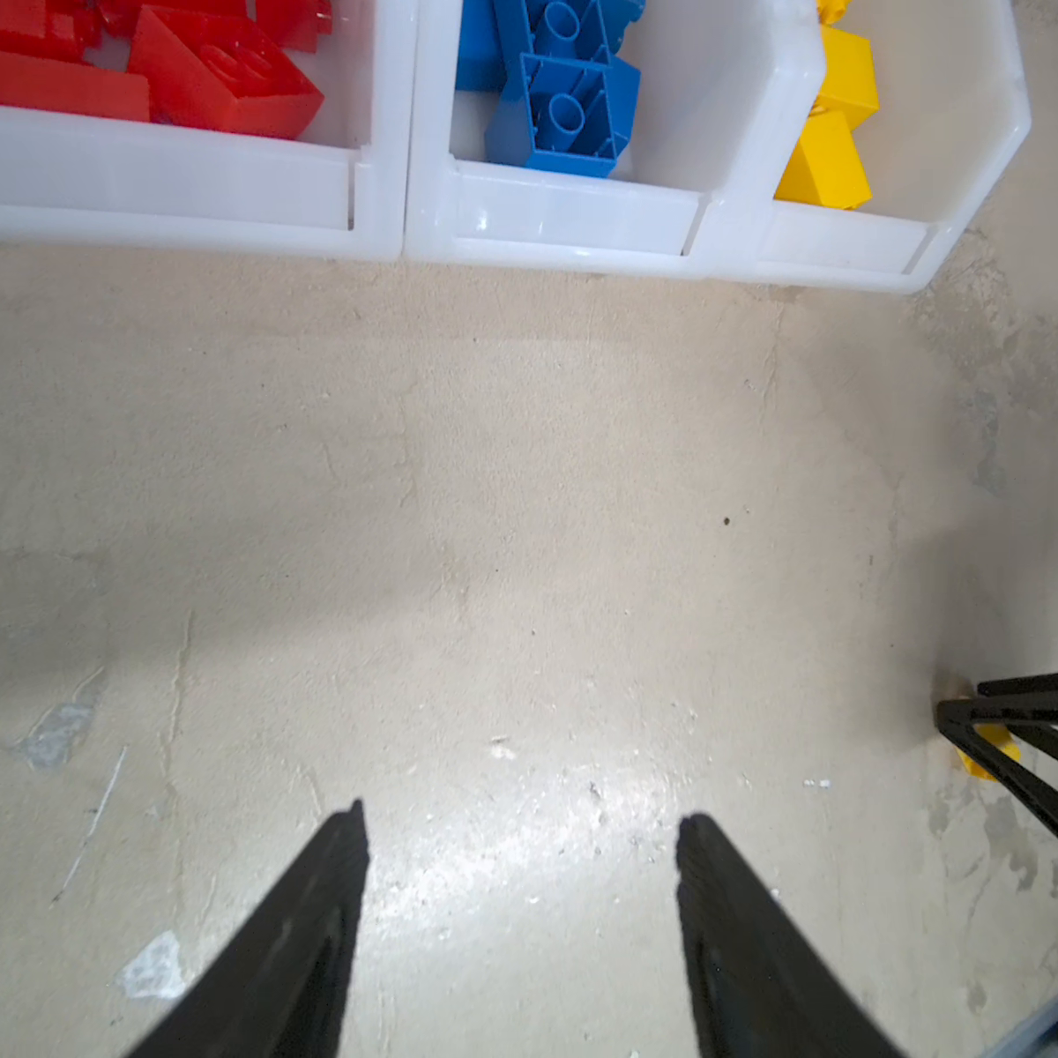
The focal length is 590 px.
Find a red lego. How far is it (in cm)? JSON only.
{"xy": [221, 78], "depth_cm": 16.8}
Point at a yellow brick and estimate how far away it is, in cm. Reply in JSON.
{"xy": [827, 174], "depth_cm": 24.8}
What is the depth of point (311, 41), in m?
0.202
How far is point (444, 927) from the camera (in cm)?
19.8
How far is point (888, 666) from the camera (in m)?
0.279
